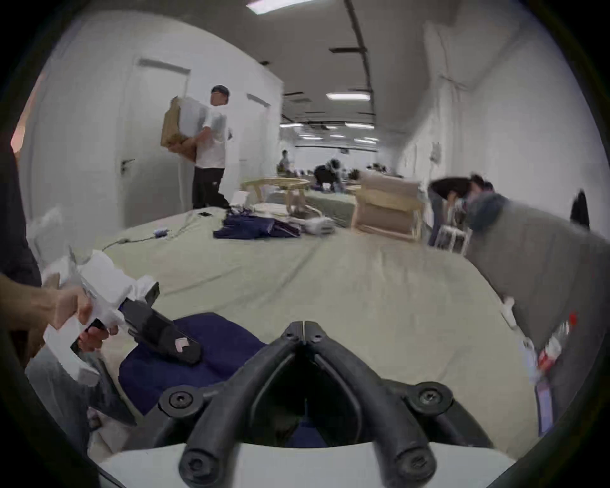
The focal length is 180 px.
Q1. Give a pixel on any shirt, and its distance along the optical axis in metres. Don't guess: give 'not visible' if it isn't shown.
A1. (x=224, y=336), 0.3 m

